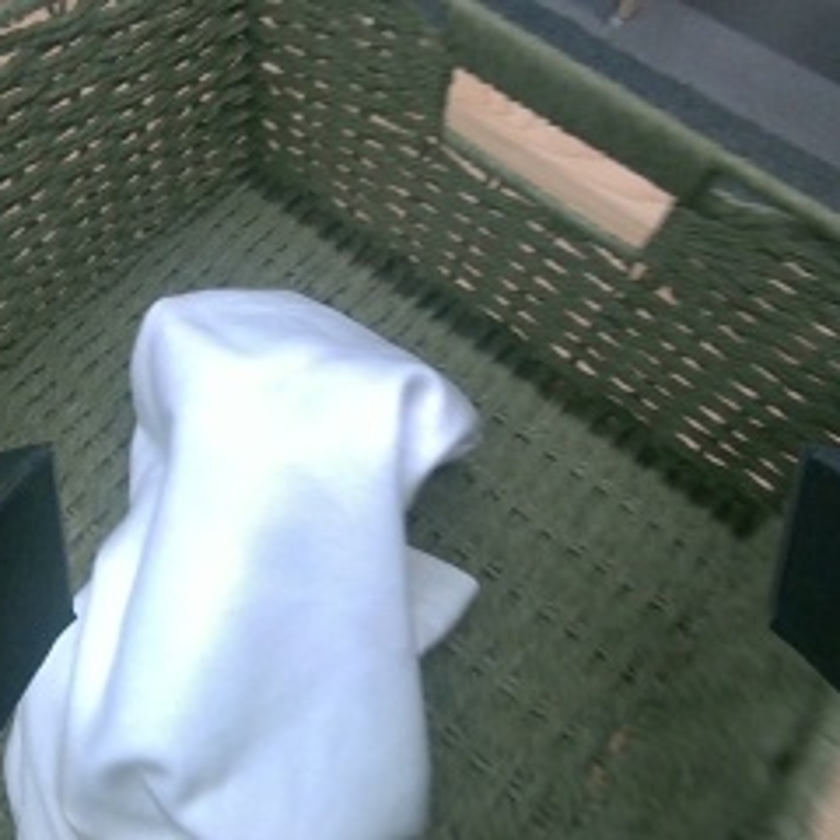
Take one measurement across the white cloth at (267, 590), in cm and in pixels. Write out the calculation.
True size ≈ 10.4 cm
Endpoints: (99, 553), (444, 629)
Apparent size = √((444 − 99)² + (629 − 553)²) = 353 px
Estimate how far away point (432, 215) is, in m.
0.287
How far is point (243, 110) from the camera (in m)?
0.306
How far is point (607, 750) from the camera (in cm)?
23.3
